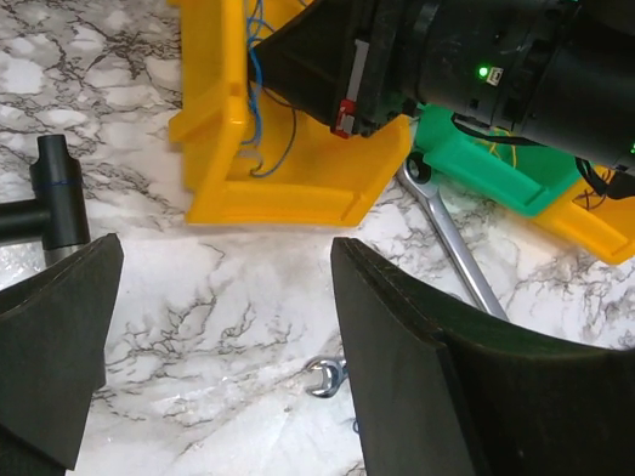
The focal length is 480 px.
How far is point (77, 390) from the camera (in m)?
0.105
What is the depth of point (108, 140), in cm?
27.7
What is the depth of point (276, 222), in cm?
27.6
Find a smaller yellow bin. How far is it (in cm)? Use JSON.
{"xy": [332, 179], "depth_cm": 30.7}
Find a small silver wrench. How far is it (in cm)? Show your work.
Location: (334, 369)
Edge pixels: (325, 357), (325, 397)
Span in the image = 397 - 357 = 40 px
True span: about 2.5 cm
Depth = focal length * true span / span in the image = 480 * 2.5 / 40 = 30.0 cm
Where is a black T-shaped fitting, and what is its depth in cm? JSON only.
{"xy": [54, 217], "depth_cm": 23.6}
